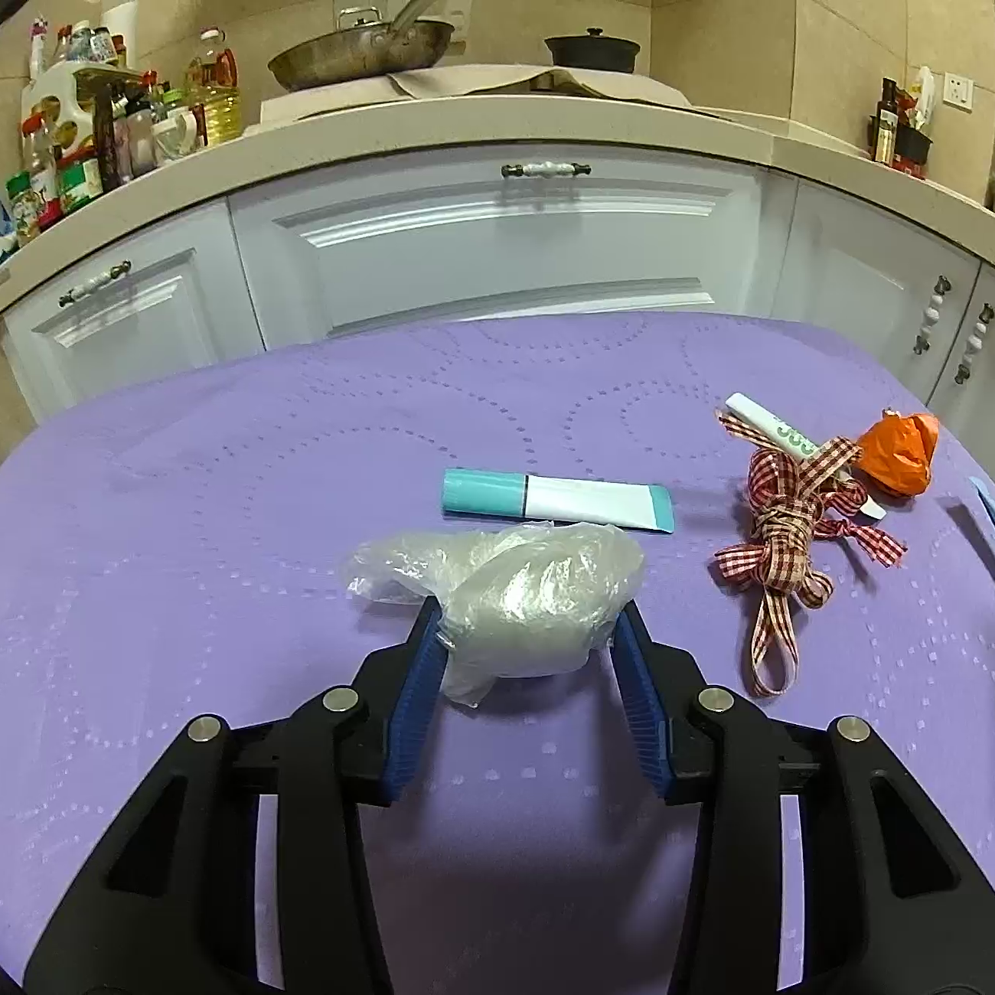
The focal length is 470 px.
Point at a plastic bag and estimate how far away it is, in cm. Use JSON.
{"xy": [527, 599], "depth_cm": 11.3}
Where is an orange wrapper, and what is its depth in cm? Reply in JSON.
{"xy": [897, 451], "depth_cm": 16.8}
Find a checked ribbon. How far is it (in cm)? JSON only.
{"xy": [791, 495], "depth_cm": 15.9}
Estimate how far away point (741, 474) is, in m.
0.20
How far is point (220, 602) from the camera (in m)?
0.15
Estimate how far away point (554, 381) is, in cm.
25.4
